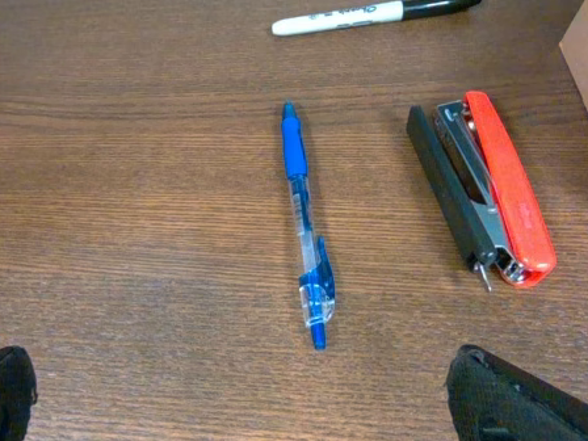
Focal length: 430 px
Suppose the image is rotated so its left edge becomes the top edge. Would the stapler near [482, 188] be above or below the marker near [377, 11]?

below

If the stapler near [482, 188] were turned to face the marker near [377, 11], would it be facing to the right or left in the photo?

left

